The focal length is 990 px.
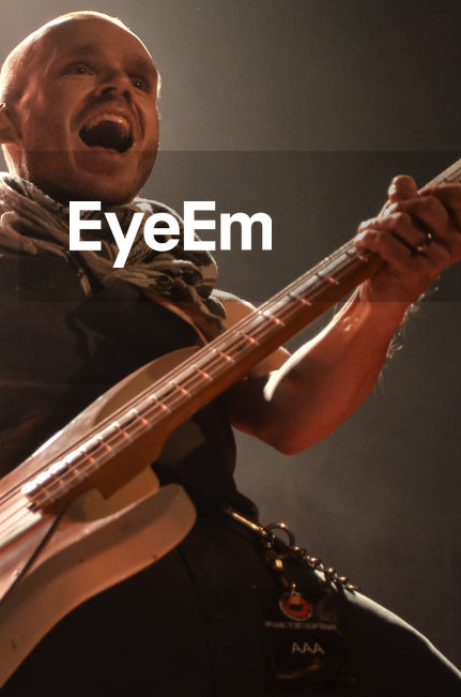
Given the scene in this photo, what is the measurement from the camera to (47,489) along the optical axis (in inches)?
61.5

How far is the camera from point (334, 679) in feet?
5.34

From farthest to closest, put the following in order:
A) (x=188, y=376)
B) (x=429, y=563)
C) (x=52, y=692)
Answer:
(x=429, y=563) > (x=188, y=376) > (x=52, y=692)

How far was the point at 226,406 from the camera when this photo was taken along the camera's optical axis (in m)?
2.13

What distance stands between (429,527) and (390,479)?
8.1 inches

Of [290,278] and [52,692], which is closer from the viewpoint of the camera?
[52,692]

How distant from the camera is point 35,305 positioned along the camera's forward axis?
74.8 inches

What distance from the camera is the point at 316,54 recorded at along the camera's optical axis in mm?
3838

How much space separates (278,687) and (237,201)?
7.87 feet

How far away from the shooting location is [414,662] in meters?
1.71

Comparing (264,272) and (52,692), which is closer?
(52,692)

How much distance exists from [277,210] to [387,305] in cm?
182

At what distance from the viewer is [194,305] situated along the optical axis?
209 cm

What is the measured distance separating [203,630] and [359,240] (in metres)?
0.75

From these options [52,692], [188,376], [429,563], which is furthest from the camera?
[429,563]

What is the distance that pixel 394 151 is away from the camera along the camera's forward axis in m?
3.76

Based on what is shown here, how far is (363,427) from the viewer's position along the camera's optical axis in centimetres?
368

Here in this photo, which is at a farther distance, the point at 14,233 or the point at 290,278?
the point at 290,278

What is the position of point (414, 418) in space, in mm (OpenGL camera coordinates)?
(651, -240, -3650)

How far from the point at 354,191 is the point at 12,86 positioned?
65.6 inches

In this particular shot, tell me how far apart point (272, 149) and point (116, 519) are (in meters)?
2.56

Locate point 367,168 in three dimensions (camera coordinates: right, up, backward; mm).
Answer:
(515, 676, -3725)

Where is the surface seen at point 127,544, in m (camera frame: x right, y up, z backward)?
(-0.15, -0.28, -1.49)
